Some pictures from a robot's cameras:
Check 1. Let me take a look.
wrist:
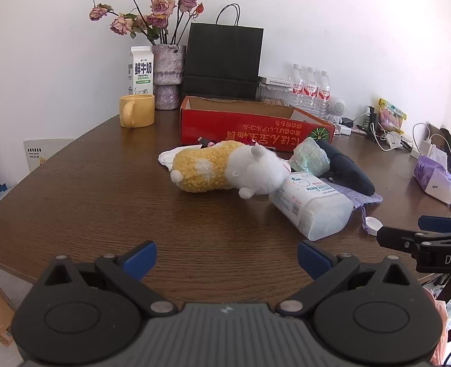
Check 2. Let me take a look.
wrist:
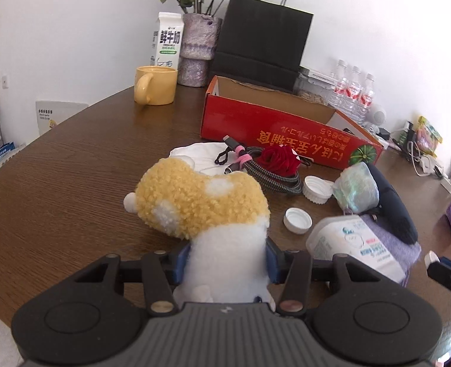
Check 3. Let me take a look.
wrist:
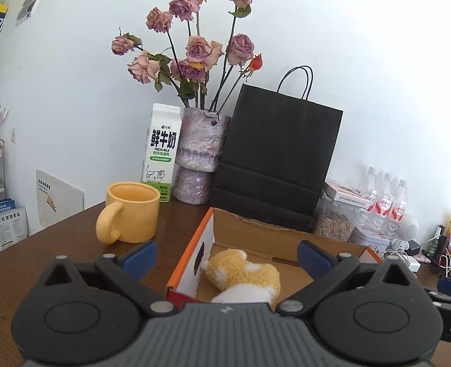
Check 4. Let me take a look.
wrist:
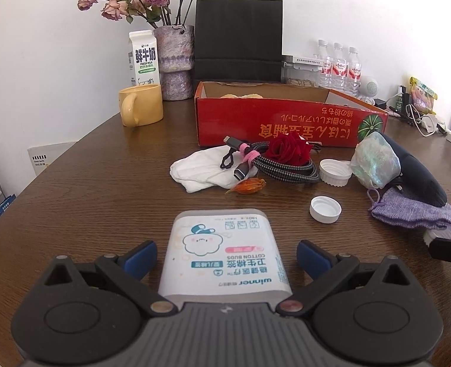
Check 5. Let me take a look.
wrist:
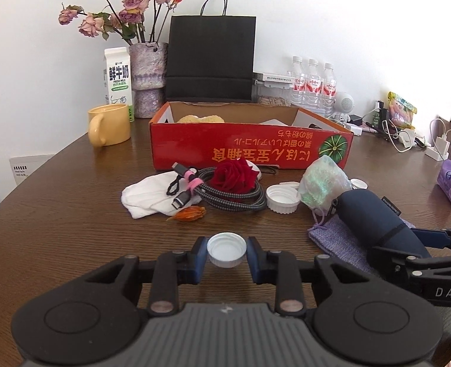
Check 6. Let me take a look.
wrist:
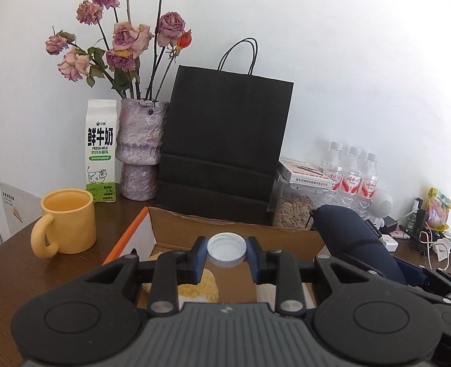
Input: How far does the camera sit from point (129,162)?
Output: 0.468 metres
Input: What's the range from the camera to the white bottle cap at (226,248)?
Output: 0.134 metres
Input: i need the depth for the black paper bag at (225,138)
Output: 0.457 metres
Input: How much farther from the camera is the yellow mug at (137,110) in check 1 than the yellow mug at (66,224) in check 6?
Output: 0.240 metres
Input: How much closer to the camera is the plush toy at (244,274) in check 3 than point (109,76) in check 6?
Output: 0.164 metres
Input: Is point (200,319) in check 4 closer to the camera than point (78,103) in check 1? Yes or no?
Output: yes
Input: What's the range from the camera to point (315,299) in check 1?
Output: 0.061 metres
